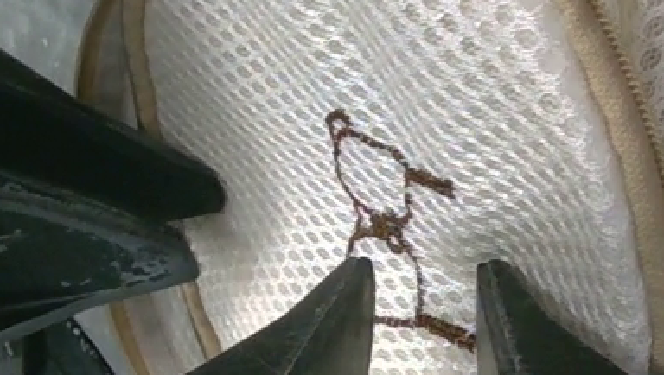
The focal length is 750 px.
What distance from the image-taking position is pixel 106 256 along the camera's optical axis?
0.608ft

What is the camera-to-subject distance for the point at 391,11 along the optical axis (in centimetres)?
12.6

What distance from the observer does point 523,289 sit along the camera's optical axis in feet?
0.390

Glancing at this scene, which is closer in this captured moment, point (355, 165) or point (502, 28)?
point (502, 28)

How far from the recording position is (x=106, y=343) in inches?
13.09

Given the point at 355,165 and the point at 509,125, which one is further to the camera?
the point at 355,165

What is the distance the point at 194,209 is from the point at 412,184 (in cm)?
8.0

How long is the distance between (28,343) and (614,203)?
13.56 inches

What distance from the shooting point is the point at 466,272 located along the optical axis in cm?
14.0

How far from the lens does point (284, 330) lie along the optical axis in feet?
0.349

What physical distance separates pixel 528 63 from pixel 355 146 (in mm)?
52

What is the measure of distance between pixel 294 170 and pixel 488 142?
0.061 m

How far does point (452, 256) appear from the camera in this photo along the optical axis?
0.465ft

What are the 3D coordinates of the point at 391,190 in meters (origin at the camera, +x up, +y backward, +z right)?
(-0.001, -0.150, 0.012)

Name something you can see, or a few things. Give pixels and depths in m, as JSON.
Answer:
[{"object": "tan zip", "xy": [644, 178], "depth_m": 0.100}]

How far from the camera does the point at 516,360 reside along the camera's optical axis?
0.089 metres

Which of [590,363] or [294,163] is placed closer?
[590,363]

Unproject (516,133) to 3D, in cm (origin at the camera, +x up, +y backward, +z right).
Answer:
(0.8, -11.6, 2.9)
